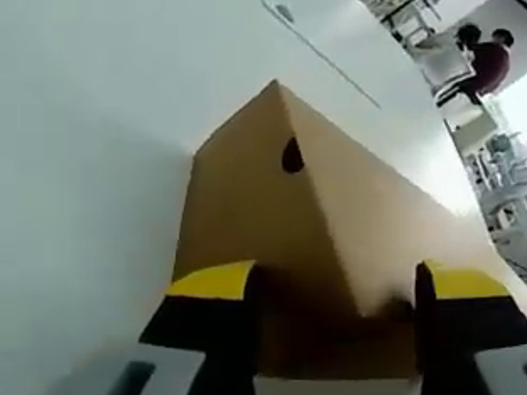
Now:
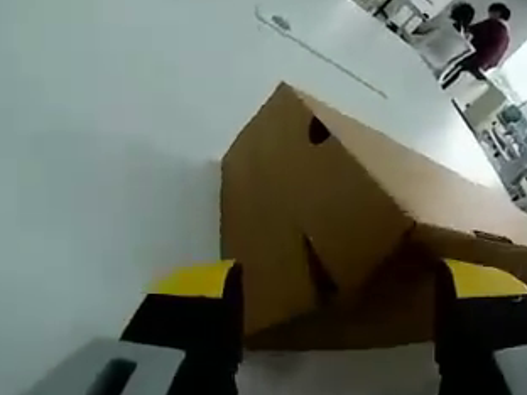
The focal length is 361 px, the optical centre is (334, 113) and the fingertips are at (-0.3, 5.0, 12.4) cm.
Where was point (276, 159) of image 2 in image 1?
[253, 167]
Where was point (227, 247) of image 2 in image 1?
[184, 254]
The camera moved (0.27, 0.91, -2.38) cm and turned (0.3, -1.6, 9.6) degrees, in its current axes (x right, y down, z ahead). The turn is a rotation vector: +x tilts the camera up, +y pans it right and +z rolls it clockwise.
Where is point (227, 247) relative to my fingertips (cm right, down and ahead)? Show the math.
In image 1: (184, 254)
Lens distortion: too large to triangulate
Depth by eye ≈ 21.6 cm
Right of the camera ≈ -7.0 cm
Down from the camera ≈ 8.8 cm
From the fingertips = (right, down, depth) - fingertips = (-7.0, 8.8, 21.6) - (-0.3, 5.0, 12.4) = (-6.7, 3.8, 9.2) cm
Would closing now pinch that exact spot? no
